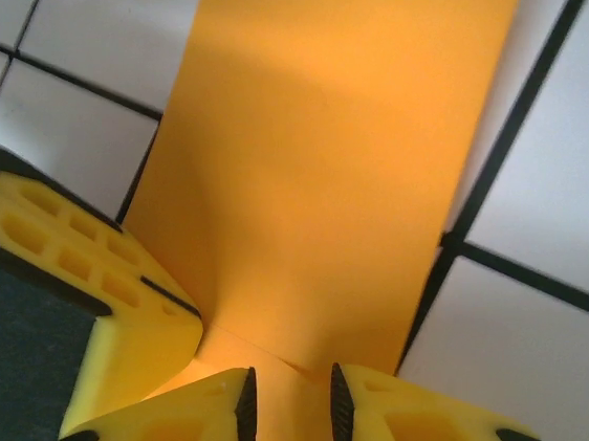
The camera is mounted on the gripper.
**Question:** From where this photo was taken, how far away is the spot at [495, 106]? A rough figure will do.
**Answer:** Roughly 10 centimetres from the viewpoint.

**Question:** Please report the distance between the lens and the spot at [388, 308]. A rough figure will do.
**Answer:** Close to 10 centimetres.

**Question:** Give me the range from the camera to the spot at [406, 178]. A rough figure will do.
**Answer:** Approximately 10 centimetres.

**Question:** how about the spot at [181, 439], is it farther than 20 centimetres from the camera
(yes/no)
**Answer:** no

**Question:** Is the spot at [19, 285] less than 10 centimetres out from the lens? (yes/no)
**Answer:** yes

